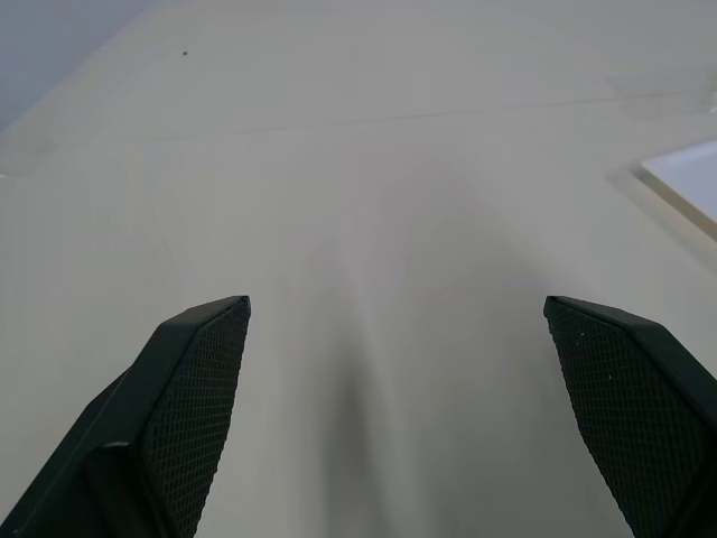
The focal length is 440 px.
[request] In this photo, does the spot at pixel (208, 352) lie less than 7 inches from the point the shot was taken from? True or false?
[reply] True
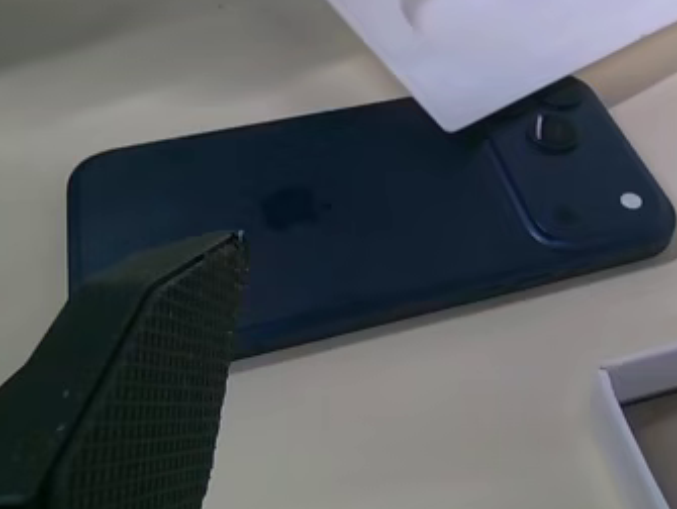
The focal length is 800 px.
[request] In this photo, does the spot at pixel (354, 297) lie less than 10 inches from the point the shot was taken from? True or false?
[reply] True
